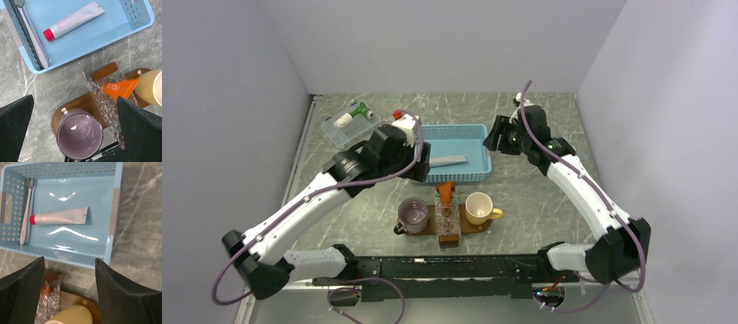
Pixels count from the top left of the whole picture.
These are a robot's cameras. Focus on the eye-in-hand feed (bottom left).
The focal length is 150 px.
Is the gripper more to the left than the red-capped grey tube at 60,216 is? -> no
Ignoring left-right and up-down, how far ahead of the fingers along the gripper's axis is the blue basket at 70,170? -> around 26.2 centimetres
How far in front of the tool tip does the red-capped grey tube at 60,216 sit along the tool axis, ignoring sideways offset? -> around 20.5 centimetres
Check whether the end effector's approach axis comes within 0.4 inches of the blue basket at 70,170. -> no
